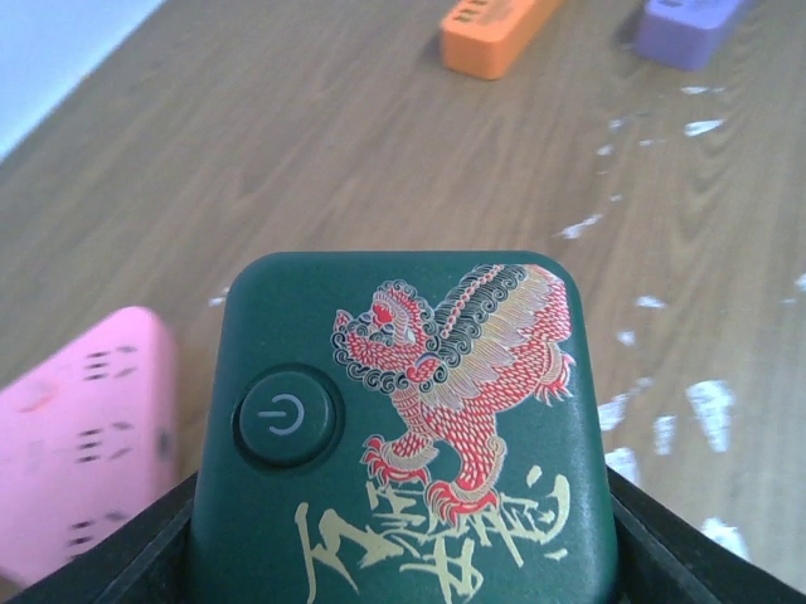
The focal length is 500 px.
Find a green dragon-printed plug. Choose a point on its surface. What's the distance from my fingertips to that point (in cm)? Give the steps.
Where the fingertips would meet: at (405, 484), depth ≈ 9.5 cm
Green dragon-printed plug: at (404, 452), depth ≈ 6.5 cm
Ahead = object depth - fingertip depth = 6.5 - 9.5 = -3.0 cm
Right of the fingertips ≈ 0.0 cm
Down from the fingertips ≈ -1.5 cm
Total distance = sqrt(ahead^2 + right^2 + down^2) = sqrt((-3.0)^2 + 0.0^2 + (-1.5)^2) = 3.4 cm
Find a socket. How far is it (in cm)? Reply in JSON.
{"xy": [88, 422], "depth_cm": 23.7}
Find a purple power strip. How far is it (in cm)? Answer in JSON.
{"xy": [681, 32], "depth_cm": 32.0}
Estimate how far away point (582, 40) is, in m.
0.36
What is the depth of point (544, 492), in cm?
6.3
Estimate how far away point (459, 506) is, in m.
0.06
